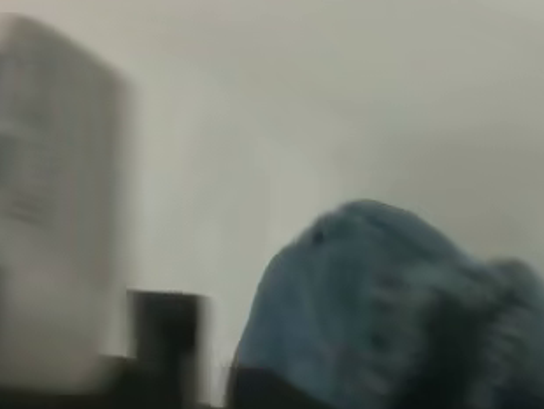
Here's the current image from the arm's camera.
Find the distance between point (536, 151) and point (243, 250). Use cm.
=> 15.3 centimeters
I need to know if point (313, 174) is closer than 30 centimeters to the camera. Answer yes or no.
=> no
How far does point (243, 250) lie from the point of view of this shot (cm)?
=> 53.0 centimeters
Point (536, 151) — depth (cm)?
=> 46.3 centimeters
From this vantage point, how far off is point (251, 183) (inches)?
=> 21.2 inches
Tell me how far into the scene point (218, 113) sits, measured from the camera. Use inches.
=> 22.4 inches
